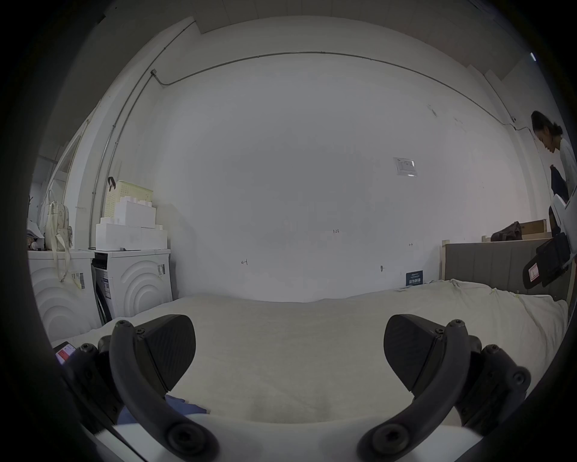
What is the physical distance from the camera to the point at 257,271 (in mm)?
1160

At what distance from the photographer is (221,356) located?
1.417ft

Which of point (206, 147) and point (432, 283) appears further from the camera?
point (206, 147)

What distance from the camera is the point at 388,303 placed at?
0.82 m

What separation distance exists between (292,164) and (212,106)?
109.0 centimetres

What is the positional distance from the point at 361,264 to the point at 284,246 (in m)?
0.56

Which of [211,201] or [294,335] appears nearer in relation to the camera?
[294,335]

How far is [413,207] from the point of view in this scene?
44.23 inches

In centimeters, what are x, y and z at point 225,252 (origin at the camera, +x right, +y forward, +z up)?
(-46.4, 118.6, -15.2)

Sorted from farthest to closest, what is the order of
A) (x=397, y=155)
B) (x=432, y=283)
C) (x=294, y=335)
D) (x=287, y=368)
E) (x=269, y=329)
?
(x=397, y=155)
(x=432, y=283)
(x=269, y=329)
(x=294, y=335)
(x=287, y=368)

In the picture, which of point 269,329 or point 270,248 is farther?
point 270,248

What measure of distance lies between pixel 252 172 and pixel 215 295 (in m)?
0.97

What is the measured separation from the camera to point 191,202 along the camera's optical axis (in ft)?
4.05

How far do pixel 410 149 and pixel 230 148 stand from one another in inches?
61.87

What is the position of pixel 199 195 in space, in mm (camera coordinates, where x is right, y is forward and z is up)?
(-724, 1234, 293)

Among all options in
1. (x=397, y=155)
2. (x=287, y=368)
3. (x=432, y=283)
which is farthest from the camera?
(x=397, y=155)

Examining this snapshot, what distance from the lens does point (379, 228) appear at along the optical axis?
1.13 metres

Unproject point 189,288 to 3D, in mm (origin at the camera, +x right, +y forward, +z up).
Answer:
(-804, 1184, -461)

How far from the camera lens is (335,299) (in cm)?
103.9

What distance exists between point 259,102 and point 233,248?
4.341 feet

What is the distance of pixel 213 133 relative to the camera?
1.26m

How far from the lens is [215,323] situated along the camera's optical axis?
2.241 ft

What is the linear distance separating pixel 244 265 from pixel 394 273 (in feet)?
3.65
